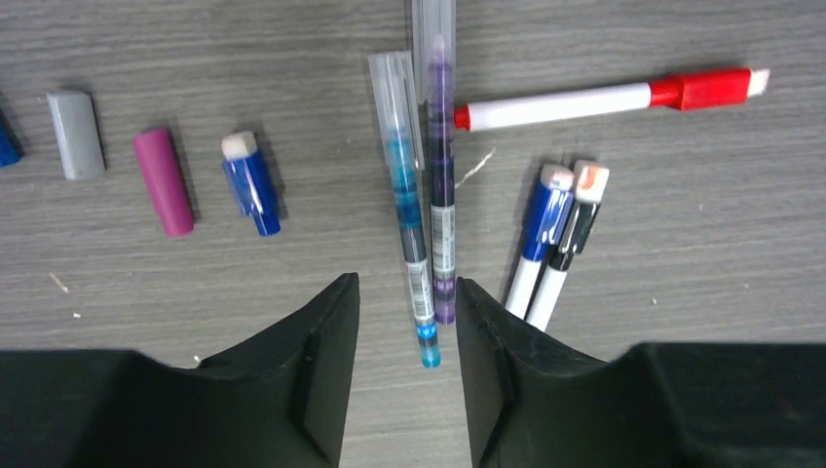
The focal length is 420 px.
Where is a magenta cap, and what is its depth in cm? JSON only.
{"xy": [163, 180], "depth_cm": 15.7}
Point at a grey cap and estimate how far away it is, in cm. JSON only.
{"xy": [75, 134], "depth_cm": 14.9}
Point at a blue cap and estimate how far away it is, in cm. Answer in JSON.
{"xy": [249, 184], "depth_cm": 15.5}
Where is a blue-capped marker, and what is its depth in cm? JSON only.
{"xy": [543, 218], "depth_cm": 16.8}
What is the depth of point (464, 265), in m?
0.190
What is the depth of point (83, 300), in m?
0.190
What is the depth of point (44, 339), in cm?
19.8
